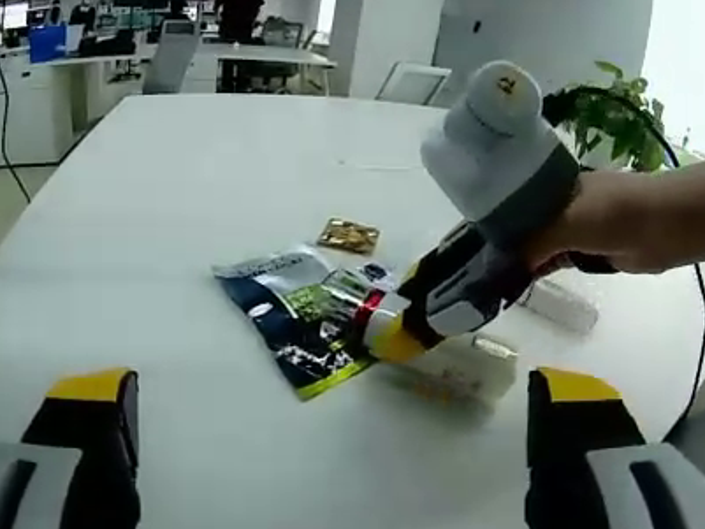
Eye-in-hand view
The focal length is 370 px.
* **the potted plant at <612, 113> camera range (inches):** 30
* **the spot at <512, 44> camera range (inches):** 102
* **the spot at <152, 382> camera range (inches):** 9
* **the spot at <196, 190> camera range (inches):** 18
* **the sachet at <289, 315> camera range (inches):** 12
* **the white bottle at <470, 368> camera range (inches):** 10
